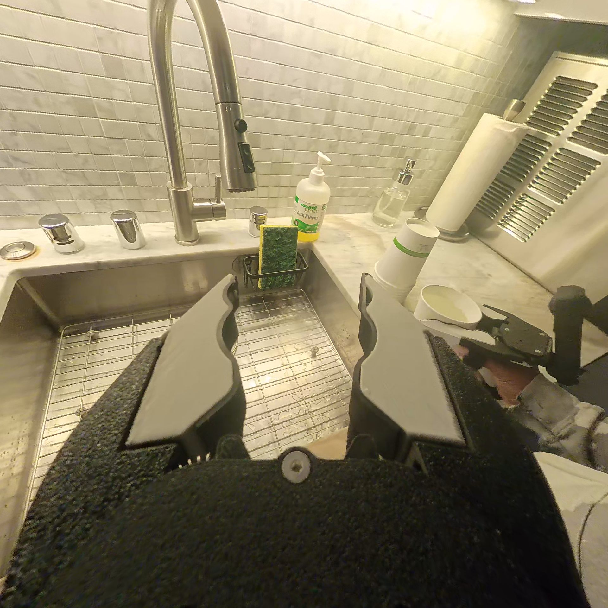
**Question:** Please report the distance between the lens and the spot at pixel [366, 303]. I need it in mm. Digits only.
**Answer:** 121

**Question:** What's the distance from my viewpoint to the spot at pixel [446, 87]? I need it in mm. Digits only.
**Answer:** 621

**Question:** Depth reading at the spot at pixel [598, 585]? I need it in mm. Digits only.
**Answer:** 147

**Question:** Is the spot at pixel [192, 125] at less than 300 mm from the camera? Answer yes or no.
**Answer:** No

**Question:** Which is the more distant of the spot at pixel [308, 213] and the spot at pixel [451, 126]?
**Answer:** spot at pixel [451, 126]

